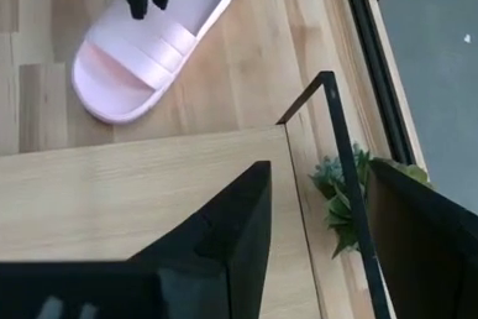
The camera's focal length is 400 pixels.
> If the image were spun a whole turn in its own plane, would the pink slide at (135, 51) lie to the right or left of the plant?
left
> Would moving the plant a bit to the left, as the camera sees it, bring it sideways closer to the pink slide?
yes
